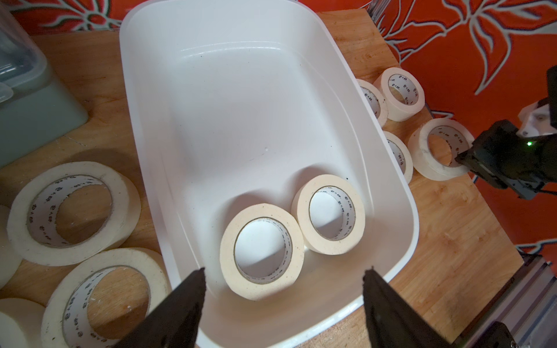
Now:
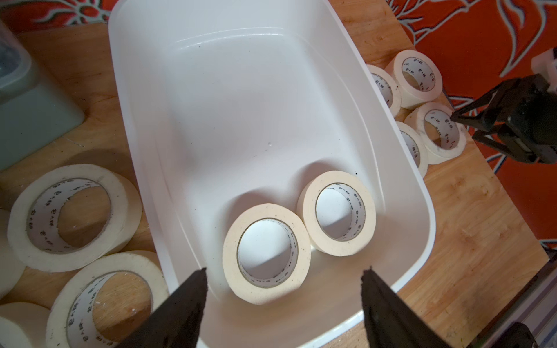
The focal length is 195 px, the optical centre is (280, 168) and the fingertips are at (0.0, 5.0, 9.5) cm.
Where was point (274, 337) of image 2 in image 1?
[269, 329]
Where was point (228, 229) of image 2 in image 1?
[225, 228]
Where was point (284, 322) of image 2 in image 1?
[278, 316]
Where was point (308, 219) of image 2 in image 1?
[302, 219]
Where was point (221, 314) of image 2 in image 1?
[218, 310]
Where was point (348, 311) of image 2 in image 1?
[338, 304]
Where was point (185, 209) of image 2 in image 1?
[184, 208]
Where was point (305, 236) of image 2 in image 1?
[299, 235]
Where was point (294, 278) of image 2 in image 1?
[288, 275]
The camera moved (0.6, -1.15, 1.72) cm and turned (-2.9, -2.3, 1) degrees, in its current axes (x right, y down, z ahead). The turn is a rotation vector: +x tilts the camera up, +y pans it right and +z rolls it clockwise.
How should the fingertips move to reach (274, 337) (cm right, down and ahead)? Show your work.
In image 1: (269, 329)
Lens distortion: small
Without the rotation = (269, 329) rotated by (2.9, 2.3, -1) degrees = (280, 313)
Disparity in y = 313 - 337 = -24 px
Pixels from centre = 313 - 168 = 145 px
Depth = (focal length * move down - pixels from centre * move ahead) / disparity = (195 * (-1.15) - 145 * 1.72) / (-24) = (-224.25 - 249.4) / (-24) = -473.65 / (-24) = 19.7 cm
Right of the camera ~ -0.6 cm
Down from the camera ~ 16.0 cm
From the fingertips = (right, down, depth) - fingertips = (-0.6, 16.0, 19.7) - (0.0, 5.0, 9.5) = (-0.6, 11.0, 10.2) cm
Is that point where the fingertips would close? no
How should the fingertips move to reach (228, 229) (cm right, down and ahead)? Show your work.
In image 1: (225, 228)
Lens distortion: small, but non-square pixels can throw off triangulation
Depth ~ 28.5 cm
Right of the camera ~ -7.7 cm
Down from the camera ~ 8.3 cm
From the fingertips = (right, down, depth) - fingertips = (-7.7, 8.3, 28.5) - (0.0, 5.0, 9.5) = (-7.7, 3.3, 19.0) cm
Is that point where the fingertips would close? no
